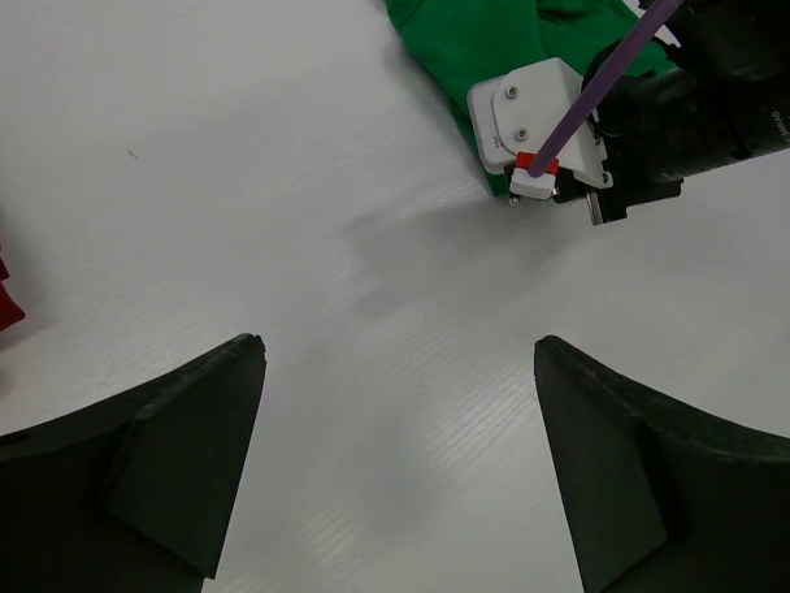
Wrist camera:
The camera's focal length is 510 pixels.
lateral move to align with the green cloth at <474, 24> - Right 4.5 cm
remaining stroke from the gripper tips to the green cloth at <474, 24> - 28.2 cm
